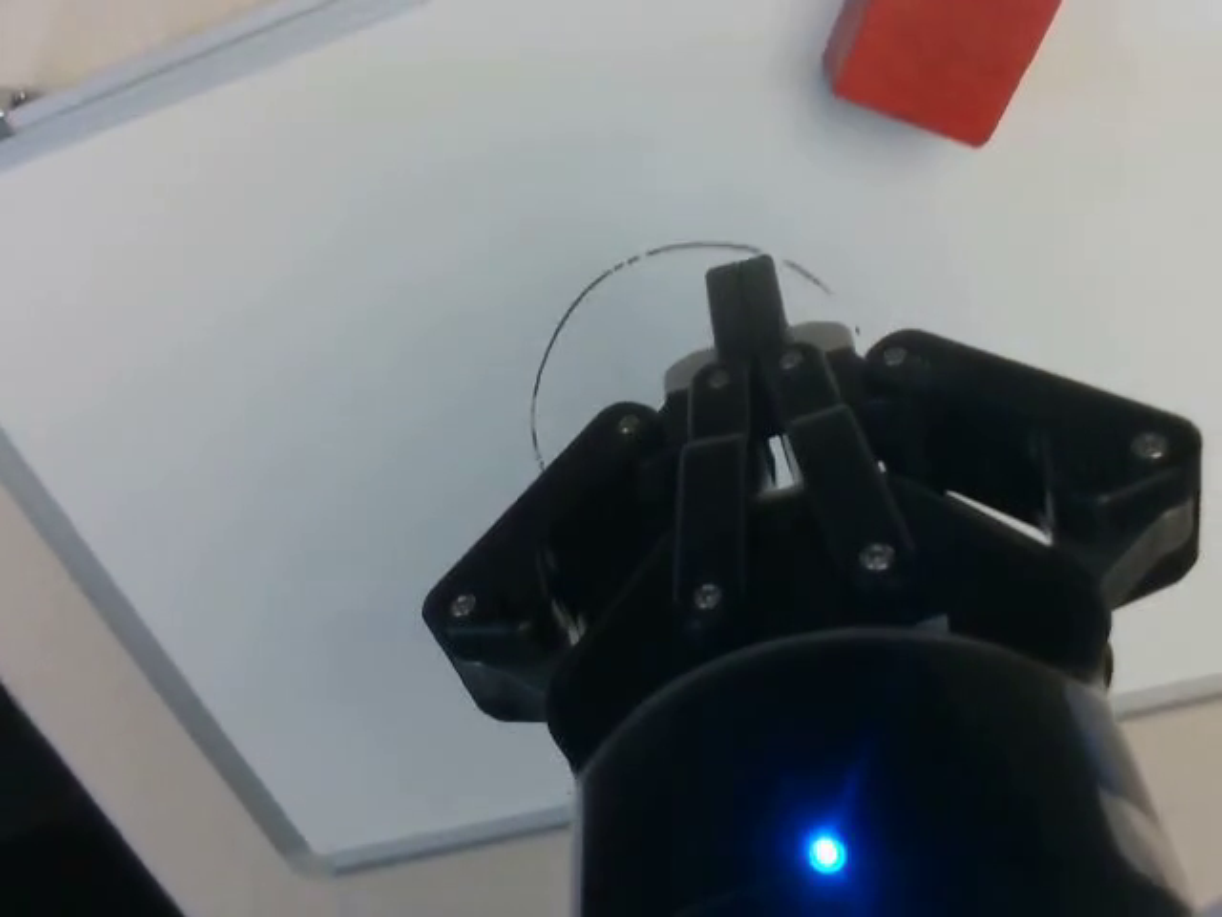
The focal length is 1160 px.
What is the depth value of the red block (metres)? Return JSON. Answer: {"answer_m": 0.324}
